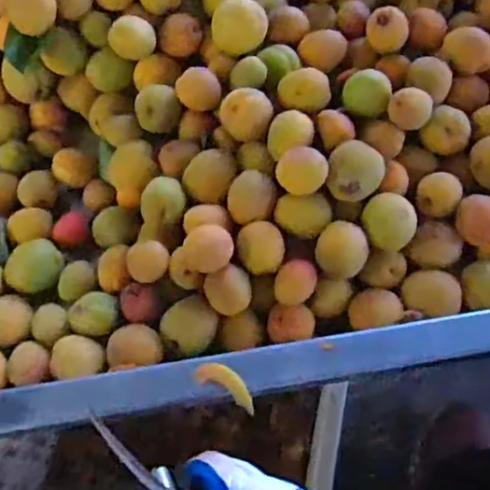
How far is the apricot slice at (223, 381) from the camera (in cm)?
41.0
